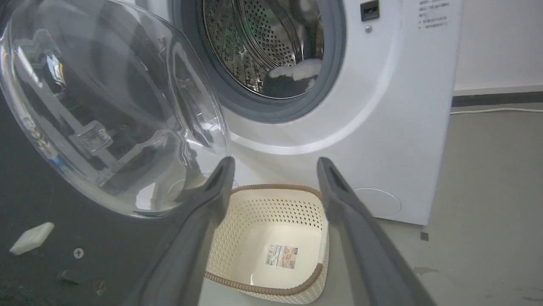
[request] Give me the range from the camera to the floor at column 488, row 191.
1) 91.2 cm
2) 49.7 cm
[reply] 2)
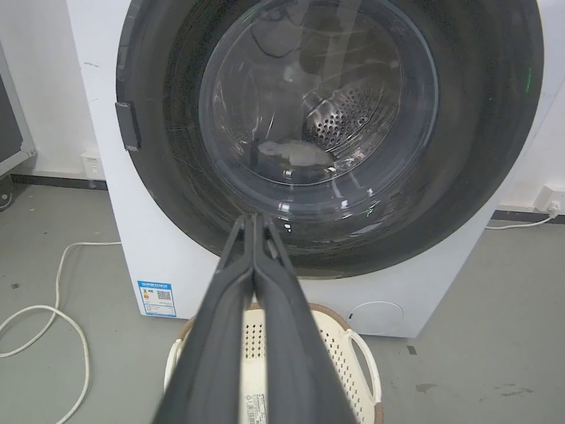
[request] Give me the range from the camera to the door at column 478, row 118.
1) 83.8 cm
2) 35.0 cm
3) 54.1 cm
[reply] 2)
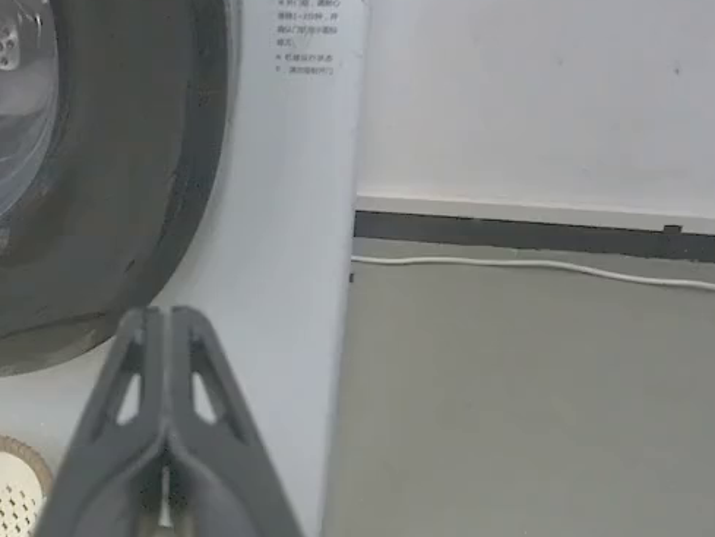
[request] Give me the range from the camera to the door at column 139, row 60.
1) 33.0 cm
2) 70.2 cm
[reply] 1)
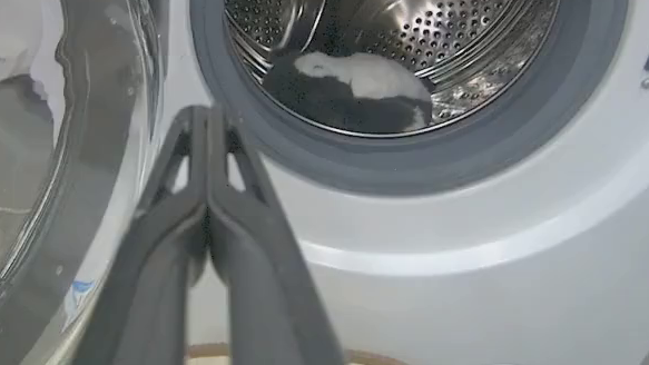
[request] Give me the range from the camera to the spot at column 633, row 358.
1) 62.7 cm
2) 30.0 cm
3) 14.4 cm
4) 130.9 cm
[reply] 1)
